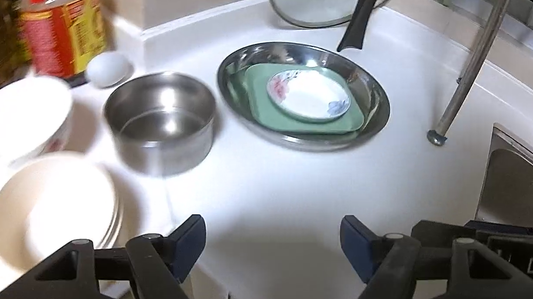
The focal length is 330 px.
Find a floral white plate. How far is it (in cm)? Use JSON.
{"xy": [308, 95], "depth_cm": 41.5}
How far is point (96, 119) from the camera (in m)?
0.335
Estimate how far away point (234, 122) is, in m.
0.366
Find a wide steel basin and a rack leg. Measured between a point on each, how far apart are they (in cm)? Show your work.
Wide steel basin: pixel (374, 102), depth ~ 39.0 cm
Rack leg: pixel (483, 41), depth ~ 30.1 cm
Gap in the image plane ~ 13.1 cm
Depth gap = 39.0 - 30.1 = 8.9 cm
Straight-line distance = sqrt(gap in the image plane**2 + depth gap**2) = sqrt(13.1**2 + 8.9**2) = 15.8 cm
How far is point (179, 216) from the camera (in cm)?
26.9
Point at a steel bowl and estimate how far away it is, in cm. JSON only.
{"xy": [160, 121], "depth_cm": 34.8}
